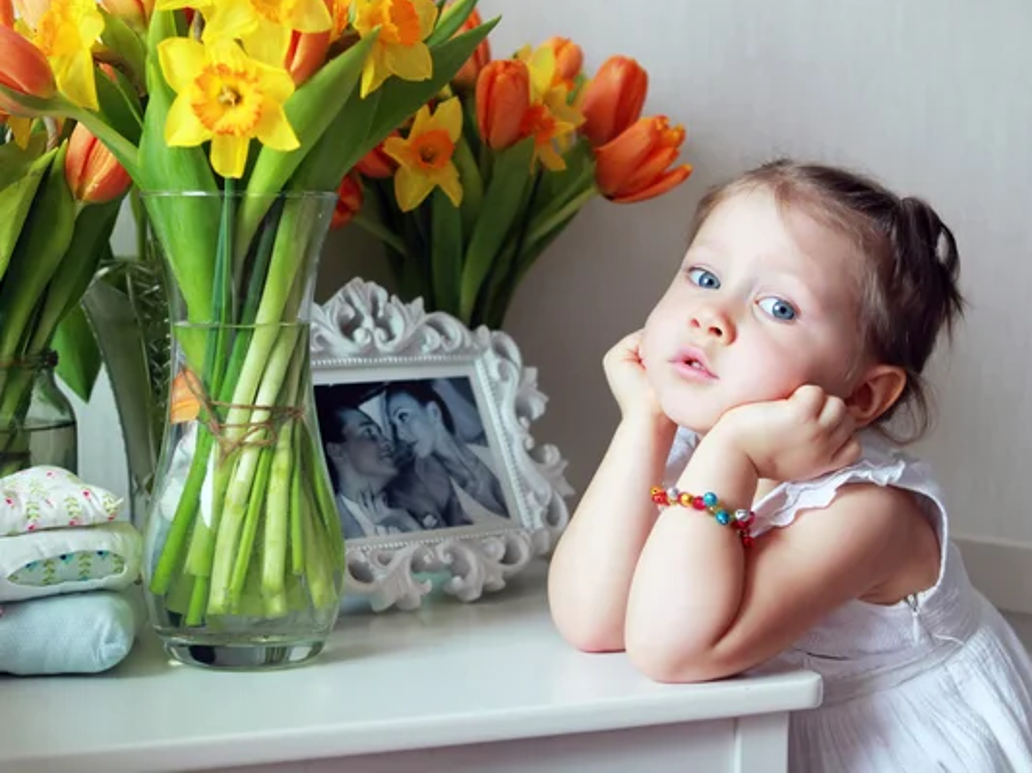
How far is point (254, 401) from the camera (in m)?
0.875
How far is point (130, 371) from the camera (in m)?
1.117
